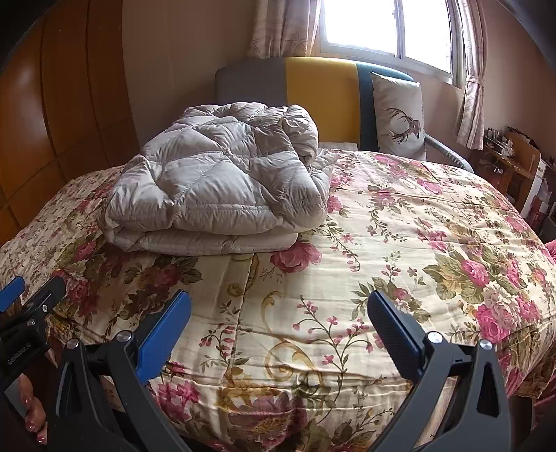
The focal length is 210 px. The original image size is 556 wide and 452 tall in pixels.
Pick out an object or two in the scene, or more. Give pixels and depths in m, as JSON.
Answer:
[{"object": "floral bedspread", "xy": [399, 222], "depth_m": 0.276}, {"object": "headboard", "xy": [320, 83], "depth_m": 0.891}]

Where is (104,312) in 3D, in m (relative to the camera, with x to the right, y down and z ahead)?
(-0.184, 0.084, 0.165)

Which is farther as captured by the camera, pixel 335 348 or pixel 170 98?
pixel 170 98

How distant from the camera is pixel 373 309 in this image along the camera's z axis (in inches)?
3.97

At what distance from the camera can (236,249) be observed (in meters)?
0.22

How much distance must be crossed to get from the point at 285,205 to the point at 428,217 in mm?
264

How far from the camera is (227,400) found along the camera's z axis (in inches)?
4.55

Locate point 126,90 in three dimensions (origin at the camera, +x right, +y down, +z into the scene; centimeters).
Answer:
(-105.4, -101.5, 97.8)

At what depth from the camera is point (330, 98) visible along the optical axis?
929mm

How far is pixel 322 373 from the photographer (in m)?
0.13

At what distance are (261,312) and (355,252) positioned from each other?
0.420 feet

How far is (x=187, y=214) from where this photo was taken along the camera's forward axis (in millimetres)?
180

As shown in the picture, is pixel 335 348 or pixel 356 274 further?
pixel 356 274

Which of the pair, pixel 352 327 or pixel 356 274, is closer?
pixel 352 327

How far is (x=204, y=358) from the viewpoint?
14.0cm

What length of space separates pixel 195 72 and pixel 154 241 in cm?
132.6

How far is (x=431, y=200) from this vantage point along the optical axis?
0.33 m

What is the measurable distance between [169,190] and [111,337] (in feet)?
0.52
